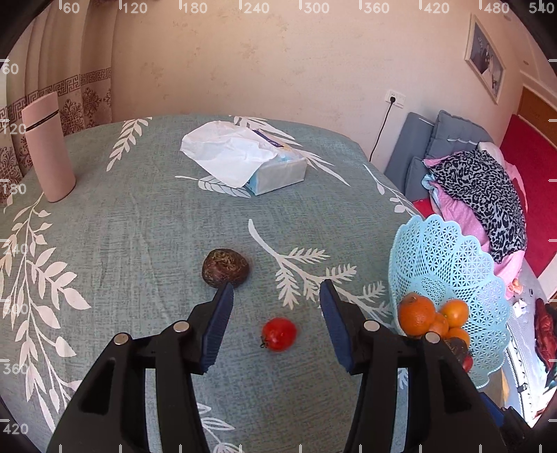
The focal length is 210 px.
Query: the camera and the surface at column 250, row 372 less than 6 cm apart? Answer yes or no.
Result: No.
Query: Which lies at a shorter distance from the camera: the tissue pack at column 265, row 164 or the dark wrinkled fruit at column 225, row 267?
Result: The dark wrinkled fruit.
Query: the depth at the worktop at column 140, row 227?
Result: Approx. 20.0 cm.
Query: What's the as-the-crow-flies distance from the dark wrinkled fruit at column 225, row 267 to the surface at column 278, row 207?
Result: Approx. 11.8 cm.
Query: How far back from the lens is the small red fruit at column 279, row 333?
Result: Approx. 14.1 cm.
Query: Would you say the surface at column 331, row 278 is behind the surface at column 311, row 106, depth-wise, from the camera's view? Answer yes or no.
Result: No.
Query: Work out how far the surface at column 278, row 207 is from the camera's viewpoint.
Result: Approx. 26.5 cm.
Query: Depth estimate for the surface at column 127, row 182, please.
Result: Approx. 24.3 cm.
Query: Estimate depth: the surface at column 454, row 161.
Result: Approx. 101.5 cm.
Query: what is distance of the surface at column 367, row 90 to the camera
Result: Approx. 94.8 cm.
